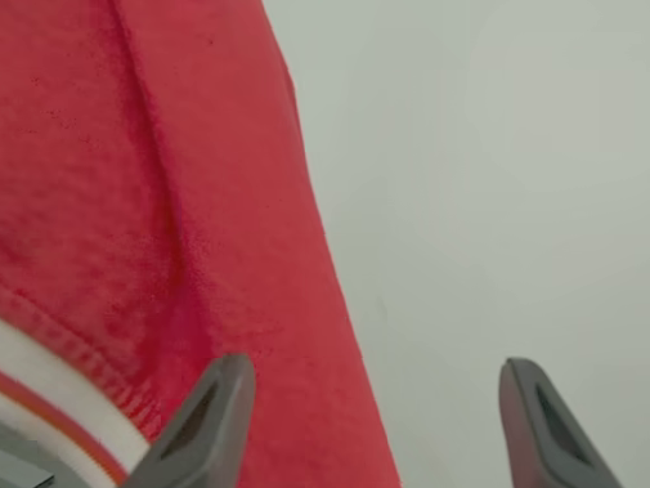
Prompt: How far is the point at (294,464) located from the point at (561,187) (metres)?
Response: 0.432 metres.

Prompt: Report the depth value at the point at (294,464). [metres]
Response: 0.144 metres.

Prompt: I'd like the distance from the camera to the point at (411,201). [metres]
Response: 0.592 metres.

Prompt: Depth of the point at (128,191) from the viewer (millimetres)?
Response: 148 millimetres.

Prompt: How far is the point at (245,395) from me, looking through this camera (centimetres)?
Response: 10.4 centimetres.

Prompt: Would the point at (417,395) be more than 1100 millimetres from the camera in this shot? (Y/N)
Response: N.

